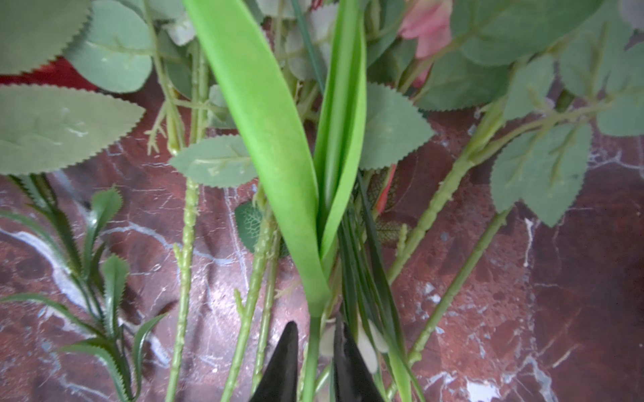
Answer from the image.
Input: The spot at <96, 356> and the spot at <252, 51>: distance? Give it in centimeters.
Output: They're about 18.9 centimeters apart.
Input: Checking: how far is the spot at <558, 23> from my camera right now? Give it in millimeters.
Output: Depth: 63 millimeters.
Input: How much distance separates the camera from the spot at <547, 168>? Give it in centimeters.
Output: Somewhere near 9.4 centimeters.
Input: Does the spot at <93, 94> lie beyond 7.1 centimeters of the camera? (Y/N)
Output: Y
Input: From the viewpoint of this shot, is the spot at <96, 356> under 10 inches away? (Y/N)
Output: Y
